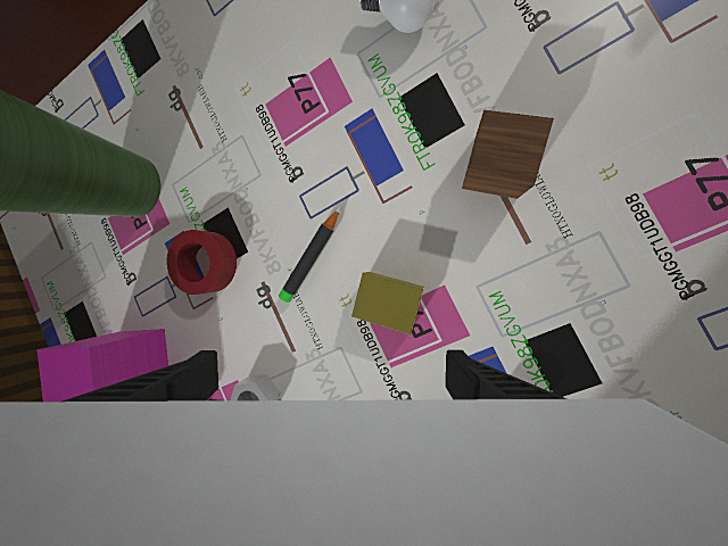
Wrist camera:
Relative to the gripper's current aim, how far over and up or down is the block near [387, 302]?
A. 2.9 centimeters to the left, 1.0 centimeters up B. 2.9 centimeters to the right, 1.0 centimeters up
Answer:
B
I'm teleoperating. How do I nudge the gripper in its own frame to get to the pen near [308, 258]?
A. 2.7 centimeters to the left, 3.8 centimeters up, 11.1 centimeters forward B. 2.7 centimeters to the right, 3.8 centimeters up, 11.1 centimeters forward C. 2.7 centimeters to the right, 3.8 centimeters down, 11.1 centimeters forward D. 2.7 centimeters to the left, 3.8 centimeters down, 11.1 centimeters forward
Answer:
A
how much do we shift the wrist sideways to center the fingers on the spot at [358, 22]
Give it in cm.
Answer:
1.1 centimeters to the right
how much further forward from the jaw tips to the block near [387, 302]
A. 5.4 centimeters B. 8.1 centimeters
Answer:
B
What is the up/down distance the TCP must travel in the tool frame to align with the cup near [68, 167]?
A. 9.8 centimeters down B. 9.8 centimeters up
Answer:
B
Does the hand's line of travel pass the nut near [257, 386] at a distance of 4 centimeters or less?
A. No B. Yes
Answer:
A
Along the approach direction, how far must the gripper still advance to reach the cube near [506, 154]?
A. 5.5 centimeters B. 2.8 centimeters C. 3.9 centimeters D. 1.9 centimeters
Answer:
A
Where does the cup near [68, 167] sit, left or right, with respect to the gripper?
A. right B. left
Answer:
B
